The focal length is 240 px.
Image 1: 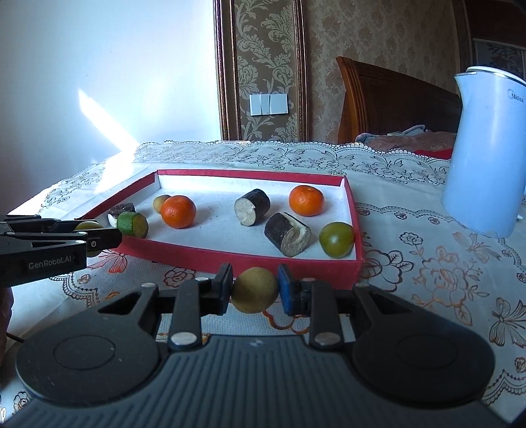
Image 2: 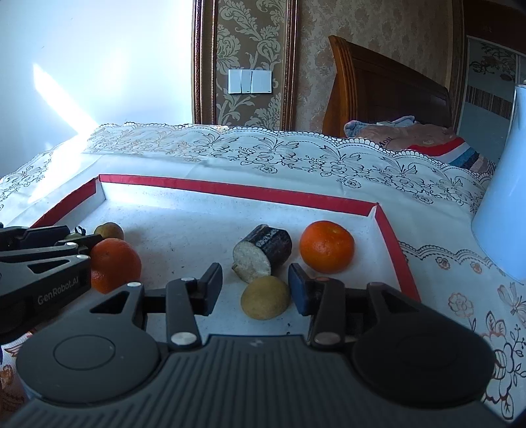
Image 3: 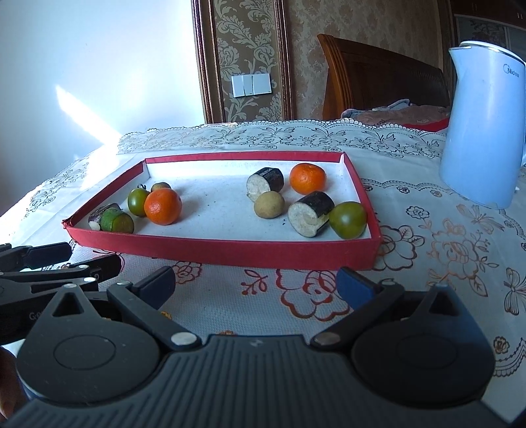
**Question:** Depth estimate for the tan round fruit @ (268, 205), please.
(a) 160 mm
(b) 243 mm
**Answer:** b

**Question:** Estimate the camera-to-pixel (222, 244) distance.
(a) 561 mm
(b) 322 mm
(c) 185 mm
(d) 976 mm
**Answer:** c

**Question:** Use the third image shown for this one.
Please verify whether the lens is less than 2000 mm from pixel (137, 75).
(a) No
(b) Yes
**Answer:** b

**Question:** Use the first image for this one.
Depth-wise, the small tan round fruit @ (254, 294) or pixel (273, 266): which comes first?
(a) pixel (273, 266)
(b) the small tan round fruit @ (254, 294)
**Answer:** b

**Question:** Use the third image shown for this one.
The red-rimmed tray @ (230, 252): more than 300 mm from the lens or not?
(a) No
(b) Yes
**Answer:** a

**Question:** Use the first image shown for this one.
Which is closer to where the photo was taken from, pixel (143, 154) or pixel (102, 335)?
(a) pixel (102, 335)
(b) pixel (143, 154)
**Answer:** a

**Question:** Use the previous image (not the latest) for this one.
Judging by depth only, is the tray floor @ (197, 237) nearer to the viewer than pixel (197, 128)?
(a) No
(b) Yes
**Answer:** b

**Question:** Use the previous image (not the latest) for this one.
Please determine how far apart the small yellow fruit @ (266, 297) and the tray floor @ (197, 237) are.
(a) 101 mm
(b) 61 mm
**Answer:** a

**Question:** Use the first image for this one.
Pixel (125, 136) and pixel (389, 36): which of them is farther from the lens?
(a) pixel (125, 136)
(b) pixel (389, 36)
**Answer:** b

